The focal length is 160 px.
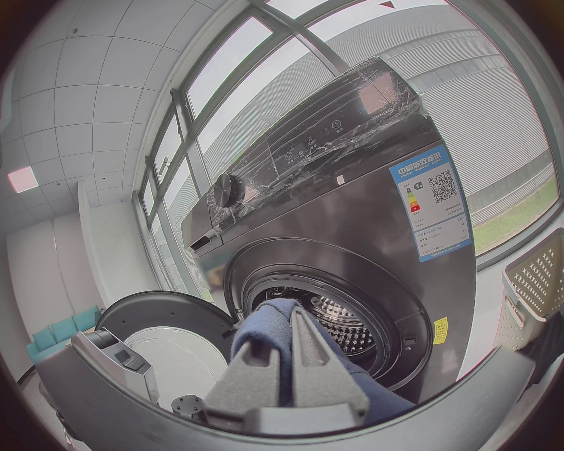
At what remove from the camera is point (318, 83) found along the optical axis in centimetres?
77.0

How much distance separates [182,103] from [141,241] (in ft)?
10.38

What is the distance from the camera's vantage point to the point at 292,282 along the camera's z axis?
0.797 feet

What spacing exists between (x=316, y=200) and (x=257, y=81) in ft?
4.58

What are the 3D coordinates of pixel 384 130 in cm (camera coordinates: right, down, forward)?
(10.0, -9.3, 12.0)

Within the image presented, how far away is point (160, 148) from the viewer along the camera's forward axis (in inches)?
78.23

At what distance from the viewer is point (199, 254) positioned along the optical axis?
39.2cm

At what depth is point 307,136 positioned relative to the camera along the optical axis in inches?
6.52

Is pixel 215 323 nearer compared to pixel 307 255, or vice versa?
pixel 307 255

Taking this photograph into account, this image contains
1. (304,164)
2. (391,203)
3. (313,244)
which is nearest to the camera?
(391,203)

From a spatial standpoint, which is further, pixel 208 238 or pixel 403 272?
pixel 208 238

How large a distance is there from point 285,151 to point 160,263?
12.942 feet

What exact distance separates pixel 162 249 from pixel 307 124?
3691 millimetres

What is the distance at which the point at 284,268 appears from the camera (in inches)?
9.93

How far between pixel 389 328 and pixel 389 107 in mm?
281

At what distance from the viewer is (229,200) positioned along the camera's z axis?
24.3 centimetres

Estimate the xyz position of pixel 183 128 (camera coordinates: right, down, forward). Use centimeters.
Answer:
(-112.0, -109.9, 140.7)

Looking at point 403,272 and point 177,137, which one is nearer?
point 403,272

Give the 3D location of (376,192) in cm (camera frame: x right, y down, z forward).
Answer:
(9.9, -3.5, 14.6)

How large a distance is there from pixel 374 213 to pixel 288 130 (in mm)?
145

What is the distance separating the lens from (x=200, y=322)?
32.2 centimetres

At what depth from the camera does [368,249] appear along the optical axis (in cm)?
16.6

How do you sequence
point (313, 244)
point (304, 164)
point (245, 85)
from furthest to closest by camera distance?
point (245, 85) → point (313, 244) → point (304, 164)
